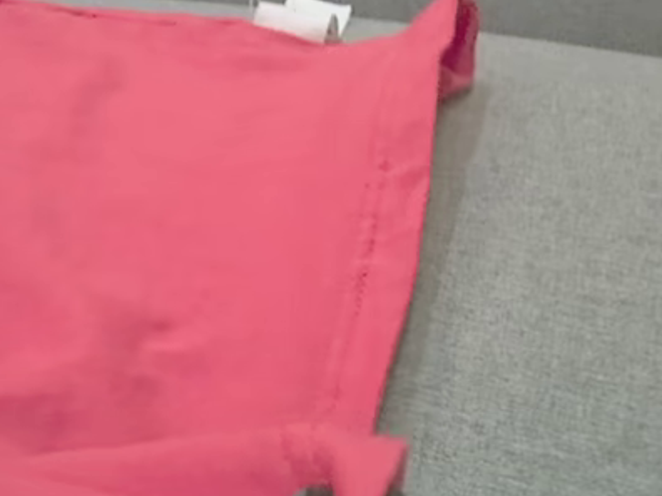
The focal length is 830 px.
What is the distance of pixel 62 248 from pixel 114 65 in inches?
3.51

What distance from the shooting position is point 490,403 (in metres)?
0.191

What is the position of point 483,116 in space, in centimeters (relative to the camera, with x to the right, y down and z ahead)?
(4.9, -4.0, 27.8)

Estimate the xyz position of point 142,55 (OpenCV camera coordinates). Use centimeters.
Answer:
(-6.2, -6.2, 29.4)

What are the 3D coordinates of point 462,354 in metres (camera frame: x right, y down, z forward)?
(0.032, 0.026, 0.202)

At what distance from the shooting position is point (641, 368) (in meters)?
0.199

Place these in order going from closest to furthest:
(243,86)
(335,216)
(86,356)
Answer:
(86,356), (335,216), (243,86)

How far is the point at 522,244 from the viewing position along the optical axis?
23.1cm

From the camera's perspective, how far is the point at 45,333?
7.79 inches

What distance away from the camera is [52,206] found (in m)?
0.235

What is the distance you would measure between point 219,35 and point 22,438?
0.168 metres

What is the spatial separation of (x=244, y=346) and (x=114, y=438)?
38 millimetres

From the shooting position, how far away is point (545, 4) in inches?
16.79

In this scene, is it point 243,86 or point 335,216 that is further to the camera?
point 243,86

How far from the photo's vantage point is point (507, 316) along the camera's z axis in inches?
8.30

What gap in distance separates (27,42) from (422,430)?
201mm

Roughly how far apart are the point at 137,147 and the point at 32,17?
0.298ft

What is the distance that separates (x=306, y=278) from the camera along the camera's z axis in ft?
0.688

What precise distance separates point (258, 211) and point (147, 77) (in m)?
0.081

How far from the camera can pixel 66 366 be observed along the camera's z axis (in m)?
0.188

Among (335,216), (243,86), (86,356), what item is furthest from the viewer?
(243,86)

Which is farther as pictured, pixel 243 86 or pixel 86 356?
pixel 243 86
